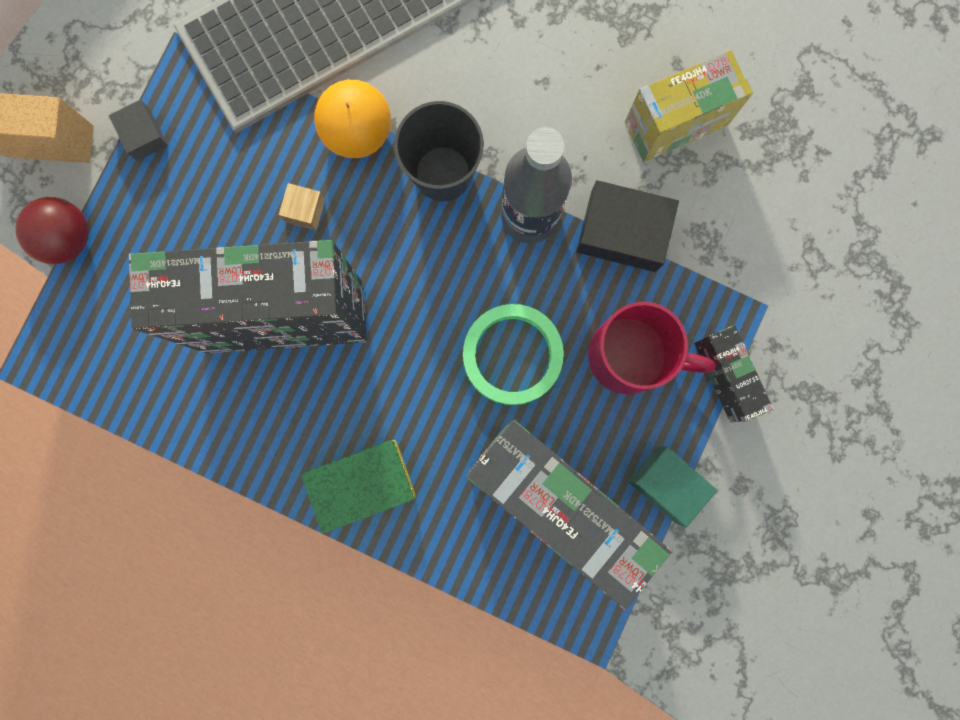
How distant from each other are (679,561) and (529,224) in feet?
1.202

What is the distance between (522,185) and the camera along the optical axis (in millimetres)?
825

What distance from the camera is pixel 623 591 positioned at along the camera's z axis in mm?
756

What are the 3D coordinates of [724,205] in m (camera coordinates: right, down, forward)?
(0.252, -0.159, 0.991)

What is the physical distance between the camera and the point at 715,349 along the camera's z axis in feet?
2.997

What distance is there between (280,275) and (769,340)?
1.647ft

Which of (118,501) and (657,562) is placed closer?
(657,562)

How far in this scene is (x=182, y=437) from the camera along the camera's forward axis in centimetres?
97.0

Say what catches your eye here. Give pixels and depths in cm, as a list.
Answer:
- box (734,376): 91.1 cm
- cube (302,206): 95.7 cm

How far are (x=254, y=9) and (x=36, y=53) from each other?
0.770 feet

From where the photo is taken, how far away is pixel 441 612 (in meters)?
1.579

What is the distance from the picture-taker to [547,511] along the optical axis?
2.499 feet

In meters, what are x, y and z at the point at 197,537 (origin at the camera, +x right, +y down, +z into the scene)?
(-0.467, 0.293, 1.589)

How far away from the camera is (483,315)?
0.957 m

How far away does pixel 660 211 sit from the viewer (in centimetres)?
94.3

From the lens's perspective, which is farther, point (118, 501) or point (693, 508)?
point (118, 501)

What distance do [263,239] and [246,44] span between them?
20.1cm

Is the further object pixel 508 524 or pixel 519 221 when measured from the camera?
pixel 508 524
